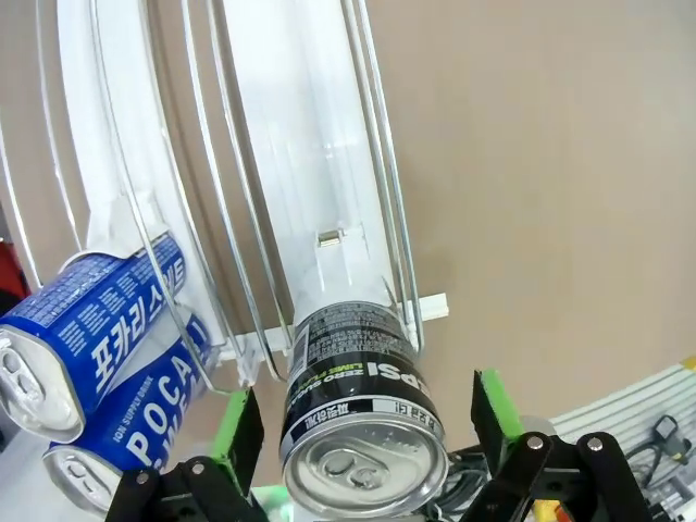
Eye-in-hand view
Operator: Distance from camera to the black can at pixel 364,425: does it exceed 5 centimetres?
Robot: yes
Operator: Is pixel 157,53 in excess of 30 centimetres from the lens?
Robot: no
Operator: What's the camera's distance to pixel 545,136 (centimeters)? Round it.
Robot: ~22 centimetres
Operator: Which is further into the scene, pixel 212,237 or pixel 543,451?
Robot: pixel 212,237
